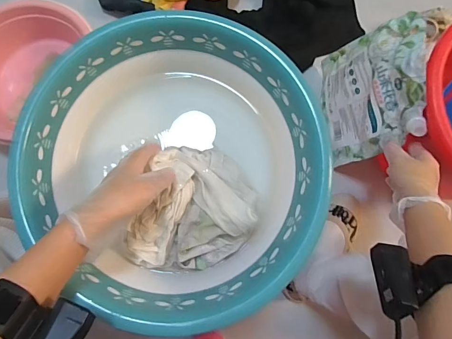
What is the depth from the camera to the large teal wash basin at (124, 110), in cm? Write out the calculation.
Edges: (169, 11), (169, 337)
Real size across the view ≈ 43.9 cm
Size in pixels = 337 - 11 = 326 px
Focal length ≈ 350 px
Distance from the camera = focal length × real size / size in pixels = 350 × 43.9 / 326 = 47.1 cm
